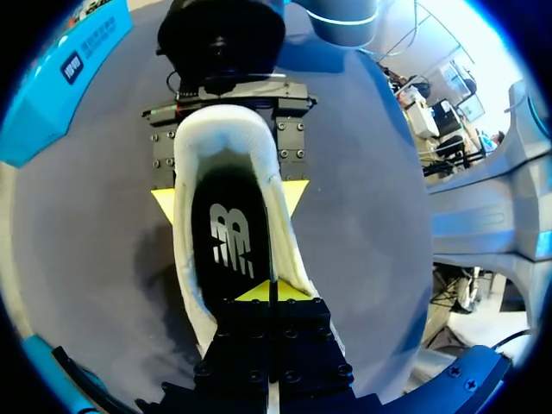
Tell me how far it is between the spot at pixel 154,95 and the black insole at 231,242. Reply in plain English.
Close to 222 millimetres.
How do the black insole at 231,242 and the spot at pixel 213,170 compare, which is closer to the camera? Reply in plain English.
The spot at pixel 213,170, by the look of it.
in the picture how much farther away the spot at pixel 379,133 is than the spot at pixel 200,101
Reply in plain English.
The spot at pixel 379,133 is farther by 141 millimetres.
